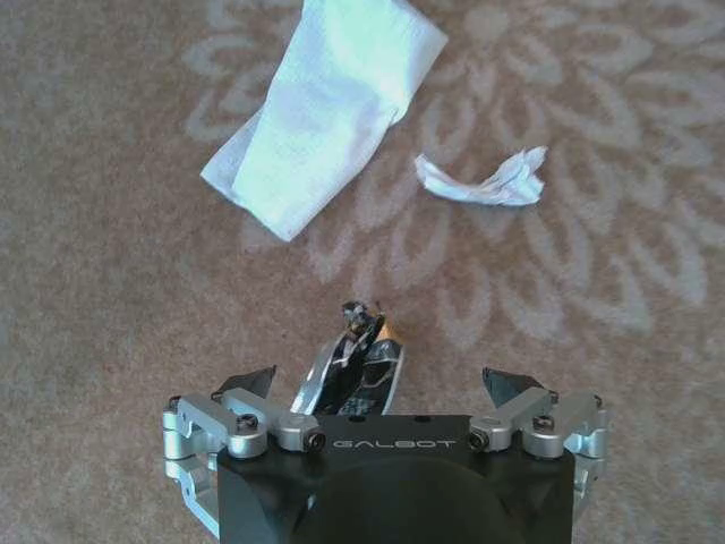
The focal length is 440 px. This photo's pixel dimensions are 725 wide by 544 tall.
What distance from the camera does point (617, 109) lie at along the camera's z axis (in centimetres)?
28.9

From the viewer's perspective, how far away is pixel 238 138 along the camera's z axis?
0.31 m

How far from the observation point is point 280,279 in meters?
0.29

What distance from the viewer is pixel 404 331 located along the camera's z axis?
10.89 inches

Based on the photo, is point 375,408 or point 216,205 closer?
point 375,408

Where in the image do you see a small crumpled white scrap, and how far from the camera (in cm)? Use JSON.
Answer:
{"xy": [513, 187], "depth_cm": 27.3}

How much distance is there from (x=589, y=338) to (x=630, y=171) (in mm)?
111

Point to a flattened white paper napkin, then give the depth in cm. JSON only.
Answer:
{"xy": [323, 108], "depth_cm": 28.5}

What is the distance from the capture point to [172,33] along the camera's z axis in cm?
34.0

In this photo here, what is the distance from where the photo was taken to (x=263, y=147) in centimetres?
29.1

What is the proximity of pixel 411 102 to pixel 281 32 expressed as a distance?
0.381 ft

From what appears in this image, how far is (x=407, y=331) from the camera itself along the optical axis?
0.28 metres

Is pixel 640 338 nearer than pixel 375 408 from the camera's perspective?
No

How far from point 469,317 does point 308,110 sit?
0.548ft

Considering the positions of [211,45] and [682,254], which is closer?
[682,254]

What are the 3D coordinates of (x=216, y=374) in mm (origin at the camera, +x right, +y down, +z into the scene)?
(-90, 64, 286)

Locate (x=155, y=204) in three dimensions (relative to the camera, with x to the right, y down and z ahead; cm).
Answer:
(-14.3, -5.0, 31.5)

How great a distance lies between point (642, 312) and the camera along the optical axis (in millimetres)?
263

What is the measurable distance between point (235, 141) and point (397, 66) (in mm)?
122
